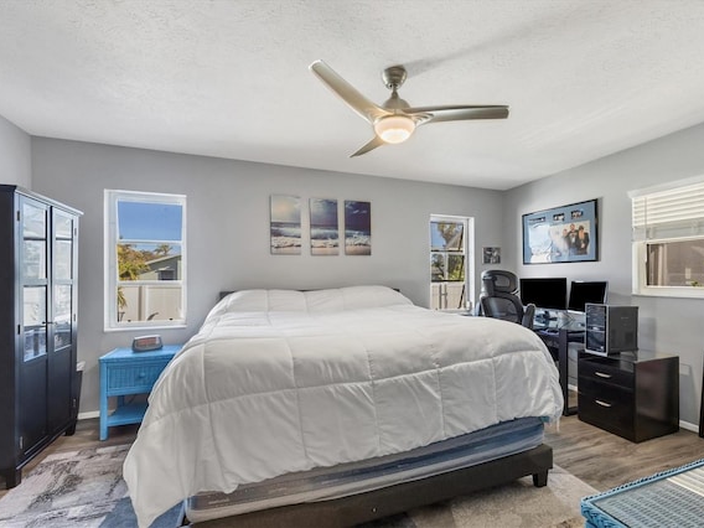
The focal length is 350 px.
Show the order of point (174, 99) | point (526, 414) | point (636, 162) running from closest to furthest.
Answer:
point (526, 414) < point (174, 99) < point (636, 162)

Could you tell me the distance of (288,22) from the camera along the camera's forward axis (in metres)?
1.69

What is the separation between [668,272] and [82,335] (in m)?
5.25

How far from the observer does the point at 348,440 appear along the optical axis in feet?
5.05

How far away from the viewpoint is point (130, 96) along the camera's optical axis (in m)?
2.37

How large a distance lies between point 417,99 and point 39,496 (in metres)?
3.32

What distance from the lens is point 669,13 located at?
1580 millimetres

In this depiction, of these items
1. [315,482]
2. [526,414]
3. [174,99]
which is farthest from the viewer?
[174,99]

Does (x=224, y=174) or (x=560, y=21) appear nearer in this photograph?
(x=560, y=21)

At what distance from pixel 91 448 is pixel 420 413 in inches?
98.7

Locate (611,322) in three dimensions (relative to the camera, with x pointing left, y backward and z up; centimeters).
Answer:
(-218, -285, -49)

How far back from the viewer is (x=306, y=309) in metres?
3.44

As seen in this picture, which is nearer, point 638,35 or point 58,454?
point 638,35

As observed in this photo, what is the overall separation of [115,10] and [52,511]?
2529 mm

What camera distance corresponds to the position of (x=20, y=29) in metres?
1.76

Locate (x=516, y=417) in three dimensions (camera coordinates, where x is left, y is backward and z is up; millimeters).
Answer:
(-890, -1858, -827)

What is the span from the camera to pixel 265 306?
331cm

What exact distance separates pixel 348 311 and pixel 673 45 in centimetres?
283

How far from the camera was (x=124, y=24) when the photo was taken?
170cm

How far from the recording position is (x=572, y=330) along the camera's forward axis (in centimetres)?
330

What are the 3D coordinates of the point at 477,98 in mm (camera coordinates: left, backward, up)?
(-870, -2377, 1139)

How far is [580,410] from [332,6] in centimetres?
351

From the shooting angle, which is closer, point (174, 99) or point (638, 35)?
point (638, 35)
